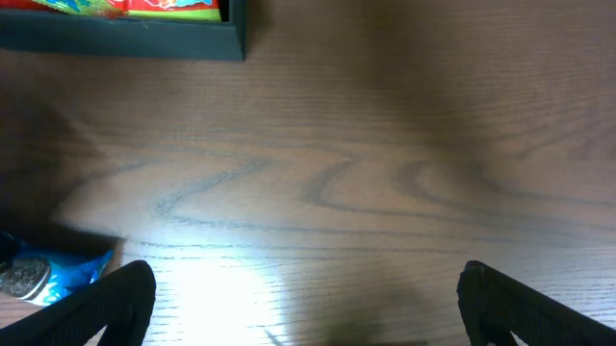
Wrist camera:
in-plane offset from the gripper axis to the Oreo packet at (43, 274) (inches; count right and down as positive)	[-8, 4]
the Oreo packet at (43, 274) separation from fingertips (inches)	10
